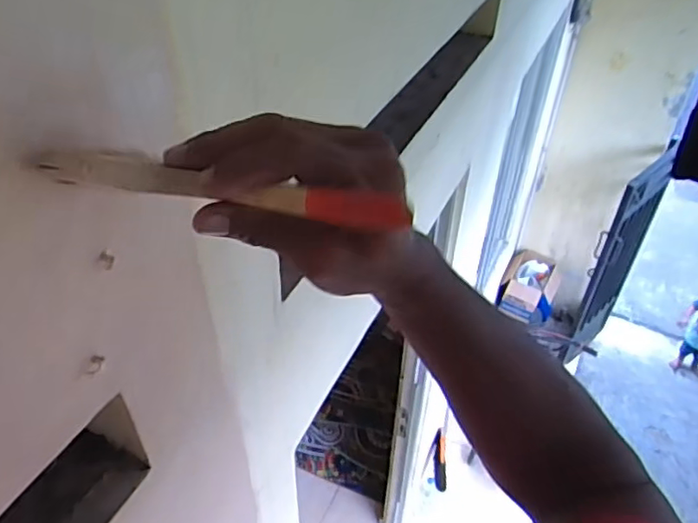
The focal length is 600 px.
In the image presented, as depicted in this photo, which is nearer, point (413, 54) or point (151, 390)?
point (151, 390)

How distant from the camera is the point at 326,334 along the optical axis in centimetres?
91.9

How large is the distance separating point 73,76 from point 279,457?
660 millimetres

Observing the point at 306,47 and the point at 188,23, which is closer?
the point at 188,23

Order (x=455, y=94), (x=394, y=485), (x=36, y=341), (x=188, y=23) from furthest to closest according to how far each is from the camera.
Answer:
(x=394, y=485)
(x=455, y=94)
(x=188, y=23)
(x=36, y=341)

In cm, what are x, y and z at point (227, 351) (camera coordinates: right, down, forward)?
(-12.4, 9.3, 61.2)

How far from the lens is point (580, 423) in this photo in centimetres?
40.6

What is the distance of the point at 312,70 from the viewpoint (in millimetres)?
601

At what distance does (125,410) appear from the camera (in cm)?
47.9

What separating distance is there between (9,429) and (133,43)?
252mm

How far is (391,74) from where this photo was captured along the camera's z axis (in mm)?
861

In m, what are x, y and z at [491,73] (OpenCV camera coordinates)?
(0.323, -0.427, 1.358)

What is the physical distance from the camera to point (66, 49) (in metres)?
0.327

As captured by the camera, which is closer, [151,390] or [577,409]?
[577,409]

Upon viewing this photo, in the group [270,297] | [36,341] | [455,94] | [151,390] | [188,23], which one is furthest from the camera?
[455,94]

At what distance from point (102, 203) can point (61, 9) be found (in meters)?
0.119

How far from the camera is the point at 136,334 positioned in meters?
0.468

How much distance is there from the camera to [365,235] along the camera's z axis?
296mm

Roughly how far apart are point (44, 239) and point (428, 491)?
263.6cm

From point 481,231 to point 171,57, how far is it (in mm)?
1757

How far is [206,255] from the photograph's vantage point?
515 millimetres

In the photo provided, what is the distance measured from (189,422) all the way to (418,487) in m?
2.357

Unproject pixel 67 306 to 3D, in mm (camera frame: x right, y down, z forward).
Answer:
(-183, 29, 388)
